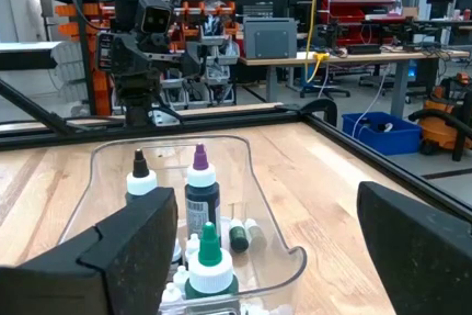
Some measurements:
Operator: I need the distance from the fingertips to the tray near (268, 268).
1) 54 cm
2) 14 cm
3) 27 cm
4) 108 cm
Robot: 3)
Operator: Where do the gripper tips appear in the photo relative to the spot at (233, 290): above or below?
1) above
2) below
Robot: 1)
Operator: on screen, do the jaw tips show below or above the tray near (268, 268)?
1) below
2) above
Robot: 2)
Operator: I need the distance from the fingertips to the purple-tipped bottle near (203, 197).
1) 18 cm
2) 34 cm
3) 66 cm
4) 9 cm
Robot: 1)
